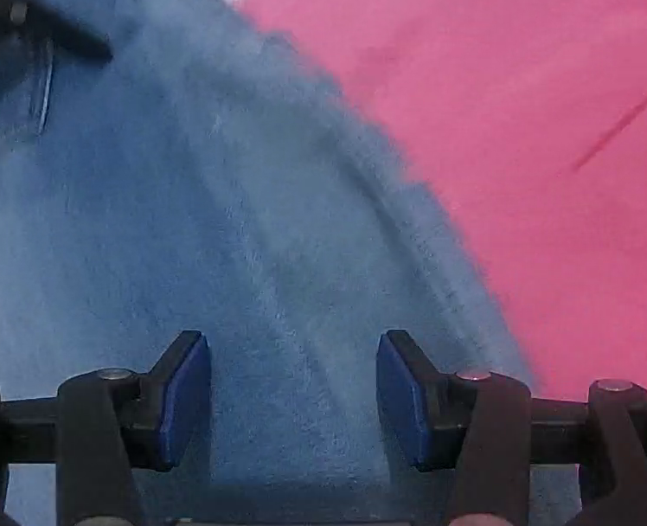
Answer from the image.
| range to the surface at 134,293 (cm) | 17.1 |
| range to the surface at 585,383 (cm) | 16.3 |
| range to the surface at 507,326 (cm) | 16.0 |
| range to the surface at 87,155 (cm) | 22.2 |
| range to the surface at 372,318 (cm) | 15.1 |
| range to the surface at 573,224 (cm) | 18.5 |
